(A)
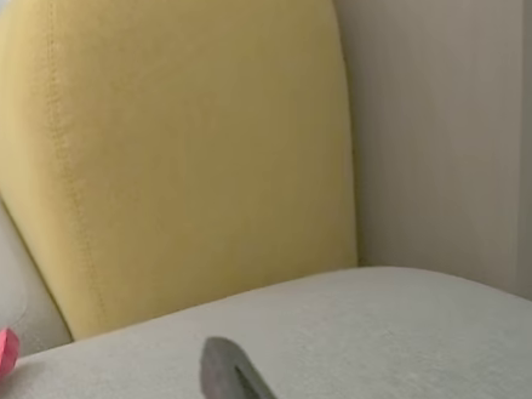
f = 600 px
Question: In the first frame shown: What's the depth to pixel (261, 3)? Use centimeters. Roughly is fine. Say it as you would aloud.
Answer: Fifty-seven centimetres.

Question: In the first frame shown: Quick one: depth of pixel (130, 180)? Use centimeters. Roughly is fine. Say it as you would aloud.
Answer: Fifty-four centimetres.

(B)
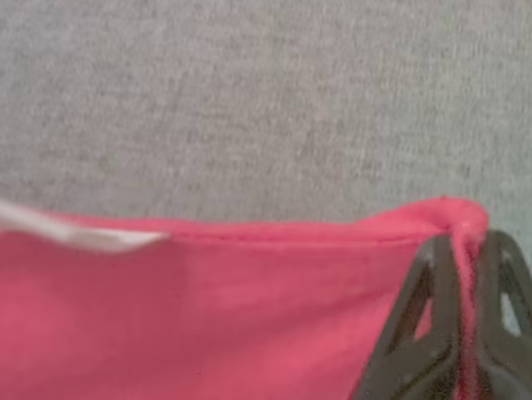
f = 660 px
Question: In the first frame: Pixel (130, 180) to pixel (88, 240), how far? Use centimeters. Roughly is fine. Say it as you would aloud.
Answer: Seven centimetres.

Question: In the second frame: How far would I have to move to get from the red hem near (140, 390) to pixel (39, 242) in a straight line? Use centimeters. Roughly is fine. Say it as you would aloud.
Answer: Four centimetres.

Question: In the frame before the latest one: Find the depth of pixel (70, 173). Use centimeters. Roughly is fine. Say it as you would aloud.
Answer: Fifty-three centimetres.

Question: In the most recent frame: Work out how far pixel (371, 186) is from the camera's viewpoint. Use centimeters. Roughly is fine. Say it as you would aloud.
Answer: Fourteen centimetres.

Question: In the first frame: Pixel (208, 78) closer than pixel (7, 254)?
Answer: Yep.

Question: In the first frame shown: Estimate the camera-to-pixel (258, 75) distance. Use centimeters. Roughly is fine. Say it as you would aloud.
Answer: Fifty-eight centimetres.

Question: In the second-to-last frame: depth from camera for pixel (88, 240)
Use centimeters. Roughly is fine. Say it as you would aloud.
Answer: Fifty-five centimetres.

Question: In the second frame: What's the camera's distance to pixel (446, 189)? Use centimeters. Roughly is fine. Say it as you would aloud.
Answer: Fourteen centimetres.

